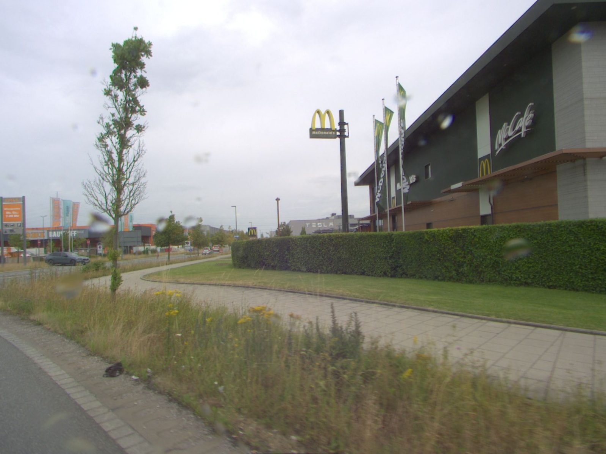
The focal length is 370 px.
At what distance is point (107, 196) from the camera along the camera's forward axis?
7643 mm

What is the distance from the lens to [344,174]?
182 ft

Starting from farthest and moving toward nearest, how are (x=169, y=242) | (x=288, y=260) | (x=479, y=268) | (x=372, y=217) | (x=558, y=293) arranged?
(x=372, y=217) → (x=169, y=242) → (x=288, y=260) → (x=479, y=268) → (x=558, y=293)

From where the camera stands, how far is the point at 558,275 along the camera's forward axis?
9386 mm

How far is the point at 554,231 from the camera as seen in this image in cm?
940

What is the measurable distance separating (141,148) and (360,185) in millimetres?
46123

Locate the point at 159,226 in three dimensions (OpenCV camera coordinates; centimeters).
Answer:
(-1467, -7, 3756)

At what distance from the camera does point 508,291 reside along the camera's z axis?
944cm

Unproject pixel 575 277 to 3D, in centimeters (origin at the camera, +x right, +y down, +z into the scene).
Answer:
(655, 118, 912)

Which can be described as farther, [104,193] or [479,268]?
[479,268]

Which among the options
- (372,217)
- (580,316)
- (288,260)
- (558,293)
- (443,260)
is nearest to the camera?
(580,316)

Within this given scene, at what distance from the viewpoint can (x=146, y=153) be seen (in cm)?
813

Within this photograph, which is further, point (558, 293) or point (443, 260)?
point (443, 260)

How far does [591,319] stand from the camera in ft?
20.8

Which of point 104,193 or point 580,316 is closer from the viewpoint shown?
point 580,316

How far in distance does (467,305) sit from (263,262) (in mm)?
12456

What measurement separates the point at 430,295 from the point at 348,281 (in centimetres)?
333

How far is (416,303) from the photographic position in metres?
7.99

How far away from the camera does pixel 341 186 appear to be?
55.3 meters

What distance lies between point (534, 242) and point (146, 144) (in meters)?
9.77

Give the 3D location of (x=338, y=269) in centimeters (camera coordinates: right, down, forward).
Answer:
(141, 165, 1500)

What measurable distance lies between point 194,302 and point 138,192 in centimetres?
272

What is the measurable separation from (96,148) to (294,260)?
10431 millimetres
